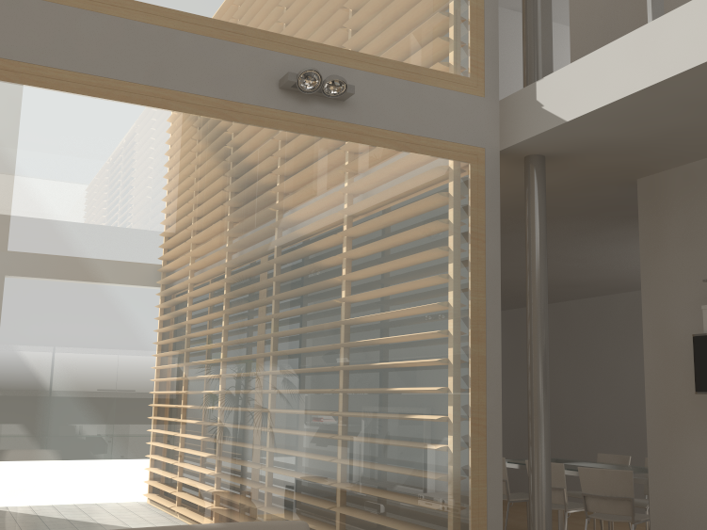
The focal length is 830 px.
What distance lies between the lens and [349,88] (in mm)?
4195

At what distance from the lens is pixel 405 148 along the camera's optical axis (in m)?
4.44

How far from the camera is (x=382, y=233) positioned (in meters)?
4.31

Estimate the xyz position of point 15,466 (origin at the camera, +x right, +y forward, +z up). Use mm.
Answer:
(-1360, 3419, -811)

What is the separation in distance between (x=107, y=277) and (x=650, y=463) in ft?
10.8

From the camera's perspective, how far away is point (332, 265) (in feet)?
13.7

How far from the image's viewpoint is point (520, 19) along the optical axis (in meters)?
8.80

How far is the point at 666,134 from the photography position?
435 cm

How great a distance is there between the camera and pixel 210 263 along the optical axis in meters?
3.89

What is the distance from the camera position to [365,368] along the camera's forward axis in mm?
4163

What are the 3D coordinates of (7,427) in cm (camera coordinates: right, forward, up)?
(-140, 342, -66)

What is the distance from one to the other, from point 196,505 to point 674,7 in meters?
4.00

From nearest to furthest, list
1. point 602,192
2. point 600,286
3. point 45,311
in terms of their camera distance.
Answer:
point 45,311 < point 602,192 < point 600,286

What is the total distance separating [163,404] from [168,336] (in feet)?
0.98

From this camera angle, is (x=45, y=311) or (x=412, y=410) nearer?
(x=45, y=311)

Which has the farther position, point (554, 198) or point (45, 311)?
point (554, 198)

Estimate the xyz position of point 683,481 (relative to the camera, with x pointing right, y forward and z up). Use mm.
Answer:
(1877, 4699, -1230)

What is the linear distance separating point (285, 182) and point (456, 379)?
136 cm

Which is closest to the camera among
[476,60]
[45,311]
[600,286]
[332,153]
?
[45,311]

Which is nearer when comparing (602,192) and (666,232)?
(666,232)

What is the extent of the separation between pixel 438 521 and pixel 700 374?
1557 mm

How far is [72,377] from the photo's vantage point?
3559mm

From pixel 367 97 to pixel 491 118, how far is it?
79cm
